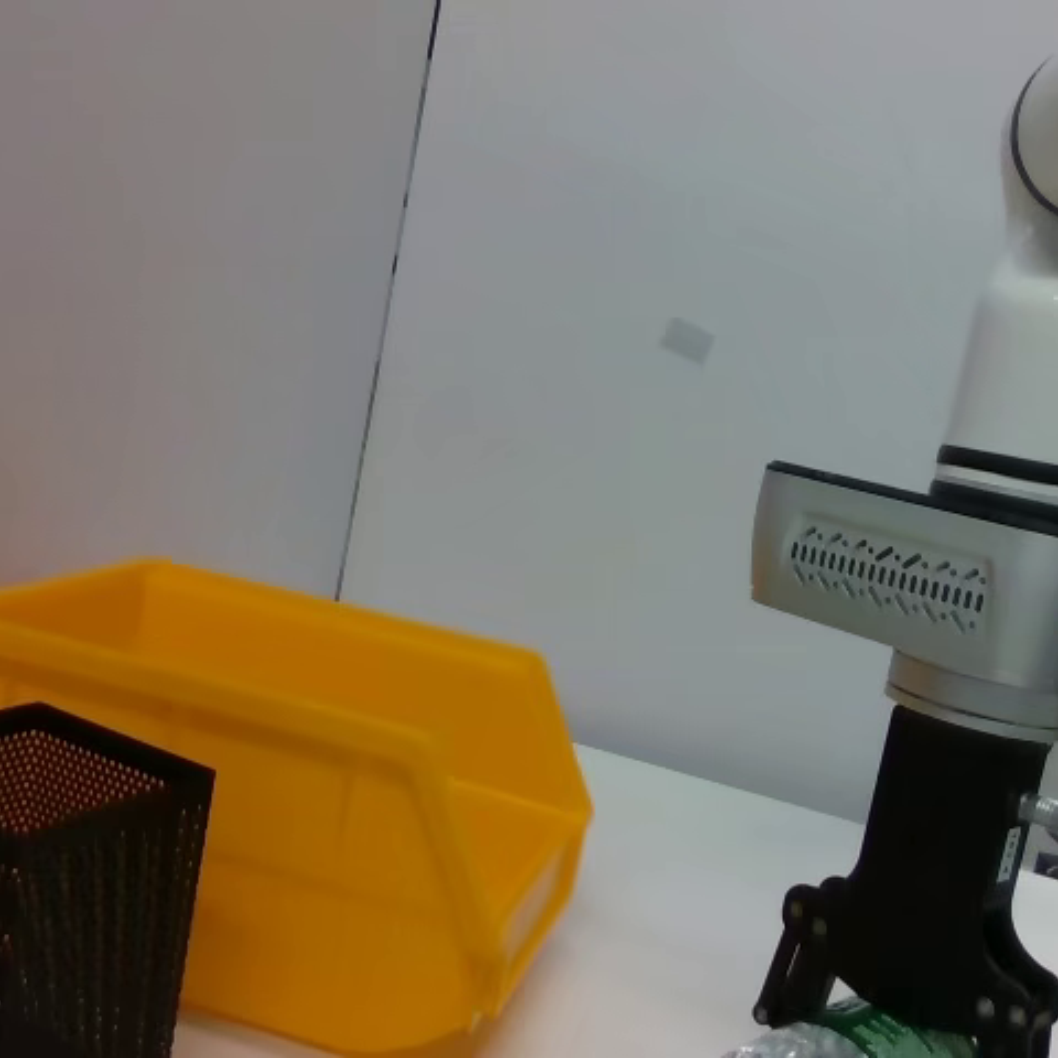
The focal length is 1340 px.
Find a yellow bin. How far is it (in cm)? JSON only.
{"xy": [241, 796], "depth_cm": 44.1}
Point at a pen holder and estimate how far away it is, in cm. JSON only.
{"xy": [36, 902], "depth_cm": 33.2}
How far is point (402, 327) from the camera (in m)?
0.874
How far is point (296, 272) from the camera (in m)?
0.747
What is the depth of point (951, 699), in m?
0.412
